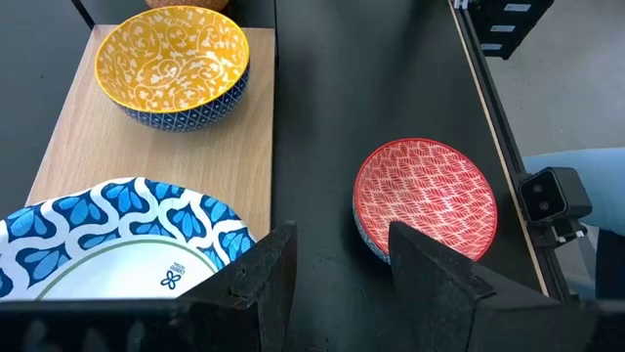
Question: On screen, must the red patterned bowl located at (422,187) move down or up to reach the yellow-rimmed blue bowl located at (172,58)?
Answer: up

Question: Is the red patterned bowl located at (422,187) to the right or left of the gripper in the image?
Answer: right

Question: To back the gripper away from the yellow-rimmed blue bowl located at (172,58) along the image's horizontal axis, should it move left or right?
Answer: right

